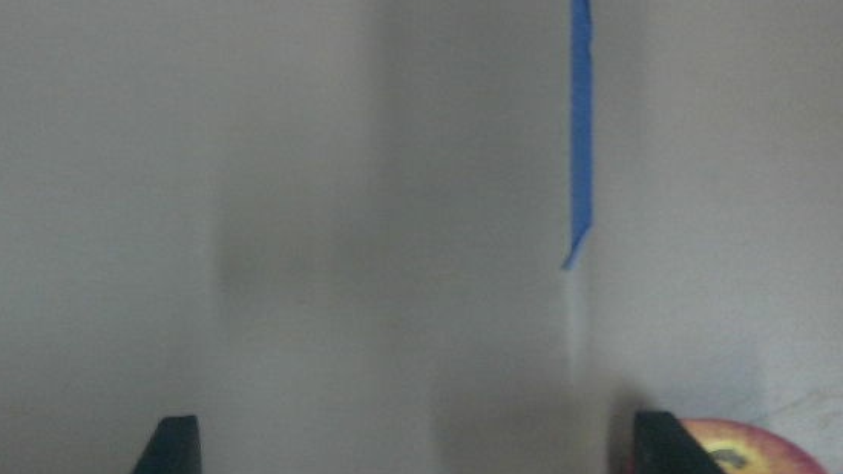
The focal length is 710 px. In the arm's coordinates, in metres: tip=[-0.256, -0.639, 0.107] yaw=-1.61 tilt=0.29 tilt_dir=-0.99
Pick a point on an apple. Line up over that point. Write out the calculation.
Apple: pixel (770, 467)
Where the gripper would land: (325, 346)
Error right in the picture ~ 0.180 m
Error up in the picture ~ -0.058 m
Picture right, in the arm's axes = (cos(yaw), sin(yaw)) = (cos(-1.61), sin(-1.61)) = (-0.039, -0.999)
Picture up, in the arm's axes = (-sin(yaw), cos(yaw)) = (0.999, -0.039)
Move = error right * picture right + error up * picture up = 0.180 * (-0.039, -0.999) + (-0.058) * (0.999, -0.039) = (-0.065, -0.178) m
Goal = tip + move = (-0.256, -0.639) + (-0.065, -0.178) = (-0.321, -0.817) m
Distance to move = sqrt((-0.065)**2 + (-0.178)**2) = 0.189 m
Lined up to begin with (within 0.02 m)? 0.189 >= 0.02, so no
